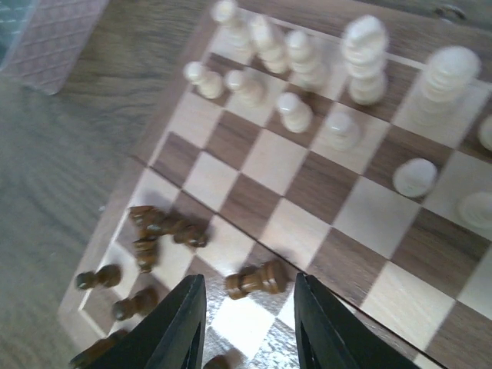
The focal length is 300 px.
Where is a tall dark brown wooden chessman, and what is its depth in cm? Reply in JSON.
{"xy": [269, 278], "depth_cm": 14.9}
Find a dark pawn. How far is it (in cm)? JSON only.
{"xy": [108, 276], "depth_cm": 20.1}
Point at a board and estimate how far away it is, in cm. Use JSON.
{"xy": [274, 194], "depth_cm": 17.0}
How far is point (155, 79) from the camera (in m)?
0.250
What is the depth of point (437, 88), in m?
0.108
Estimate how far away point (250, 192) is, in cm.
17.6
